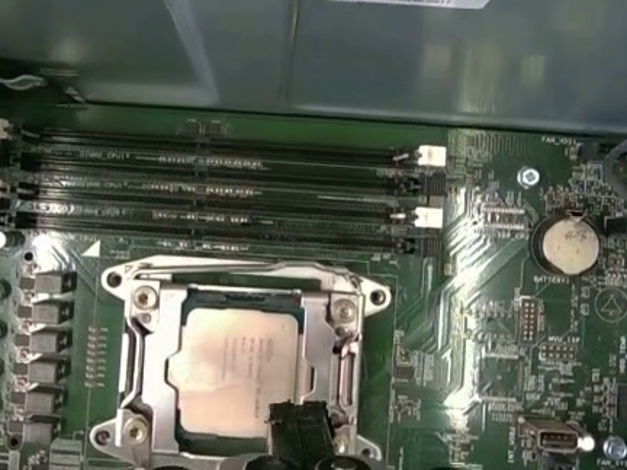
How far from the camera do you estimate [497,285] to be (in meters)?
0.214

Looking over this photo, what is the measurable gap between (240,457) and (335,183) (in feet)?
0.329

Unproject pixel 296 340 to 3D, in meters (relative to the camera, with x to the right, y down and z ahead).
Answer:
(-0.006, 0.036, 0.200)

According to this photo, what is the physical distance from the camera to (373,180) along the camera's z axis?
20.6 cm

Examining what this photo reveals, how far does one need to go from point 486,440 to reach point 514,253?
67 mm

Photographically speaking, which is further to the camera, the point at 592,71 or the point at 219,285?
the point at 219,285

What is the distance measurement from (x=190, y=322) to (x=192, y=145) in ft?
0.204

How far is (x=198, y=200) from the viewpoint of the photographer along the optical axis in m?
0.201

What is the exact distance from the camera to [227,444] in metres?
0.201

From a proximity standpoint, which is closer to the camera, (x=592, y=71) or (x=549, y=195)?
(x=592, y=71)

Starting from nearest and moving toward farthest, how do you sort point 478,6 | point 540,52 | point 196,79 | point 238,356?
point 478,6 < point 540,52 < point 196,79 < point 238,356

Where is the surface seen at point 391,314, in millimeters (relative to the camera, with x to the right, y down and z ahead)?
(27, 28, 211)

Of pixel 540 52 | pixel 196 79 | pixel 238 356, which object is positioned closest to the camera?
pixel 540 52

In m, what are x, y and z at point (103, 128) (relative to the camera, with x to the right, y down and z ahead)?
(-0.075, -0.038, 0.200)

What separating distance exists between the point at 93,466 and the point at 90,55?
0.464 feet

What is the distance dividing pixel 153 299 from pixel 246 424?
5.3 centimetres

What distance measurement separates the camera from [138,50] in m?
0.146

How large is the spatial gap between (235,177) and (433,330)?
0.292ft

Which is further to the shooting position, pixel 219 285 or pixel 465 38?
pixel 219 285

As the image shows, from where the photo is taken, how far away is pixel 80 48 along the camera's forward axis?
14.7 cm

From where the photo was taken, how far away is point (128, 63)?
0.159m

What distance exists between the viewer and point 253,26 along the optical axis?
0.123 meters

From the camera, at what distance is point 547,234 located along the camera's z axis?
0.210 metres
